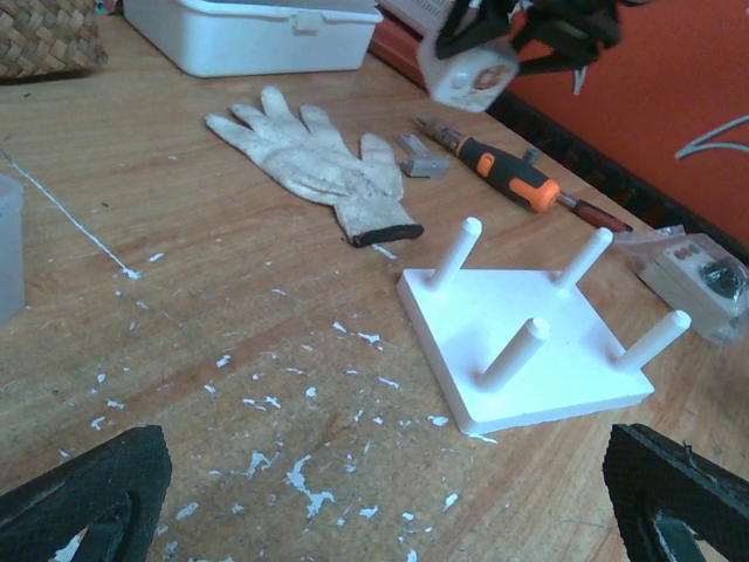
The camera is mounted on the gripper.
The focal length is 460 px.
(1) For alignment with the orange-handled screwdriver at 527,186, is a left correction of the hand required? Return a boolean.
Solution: False
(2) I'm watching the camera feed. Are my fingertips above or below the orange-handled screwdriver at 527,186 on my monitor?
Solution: Below
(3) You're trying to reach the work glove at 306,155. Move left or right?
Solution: left
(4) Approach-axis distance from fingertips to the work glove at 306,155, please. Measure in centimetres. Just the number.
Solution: 34.0
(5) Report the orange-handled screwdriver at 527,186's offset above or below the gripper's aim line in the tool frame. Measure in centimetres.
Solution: down 3.6
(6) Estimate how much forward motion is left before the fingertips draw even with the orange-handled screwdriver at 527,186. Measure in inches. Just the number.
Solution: 15.3
